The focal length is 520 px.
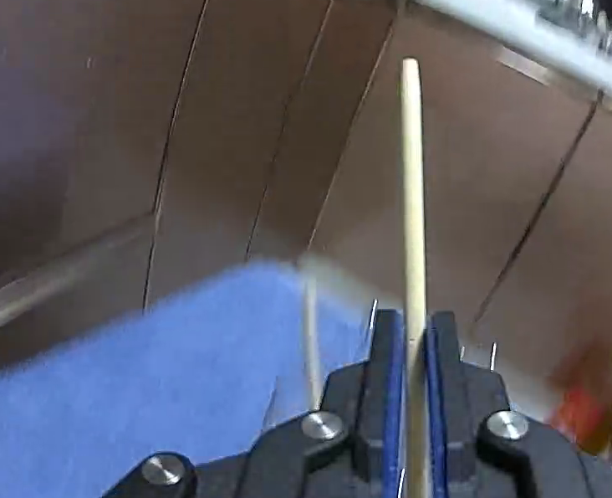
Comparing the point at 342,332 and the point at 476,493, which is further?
the point at 342,332

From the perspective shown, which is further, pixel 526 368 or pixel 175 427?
pixel 526 368

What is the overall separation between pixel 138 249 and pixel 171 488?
0.62 m

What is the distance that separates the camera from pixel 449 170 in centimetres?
106.3

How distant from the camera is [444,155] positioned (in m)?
1.06

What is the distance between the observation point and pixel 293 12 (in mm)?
662

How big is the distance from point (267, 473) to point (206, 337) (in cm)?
40.2

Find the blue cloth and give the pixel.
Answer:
(6,447)

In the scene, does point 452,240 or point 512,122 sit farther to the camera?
point 452,240

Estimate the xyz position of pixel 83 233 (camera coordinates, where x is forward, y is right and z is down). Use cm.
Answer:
(54.3, -25.4, -1.1)

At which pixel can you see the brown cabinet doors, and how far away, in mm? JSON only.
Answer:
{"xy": [48, 112], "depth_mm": 408}

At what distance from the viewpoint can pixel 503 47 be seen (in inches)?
35.63

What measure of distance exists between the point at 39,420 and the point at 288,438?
1.088 feet

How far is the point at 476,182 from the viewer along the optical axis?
1041mm

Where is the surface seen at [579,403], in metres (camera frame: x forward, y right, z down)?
(0.946, 0.560, 0.345)

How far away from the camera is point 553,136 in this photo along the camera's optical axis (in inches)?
36.29

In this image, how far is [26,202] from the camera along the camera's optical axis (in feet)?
1.45

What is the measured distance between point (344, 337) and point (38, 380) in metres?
0.30

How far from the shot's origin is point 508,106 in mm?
946
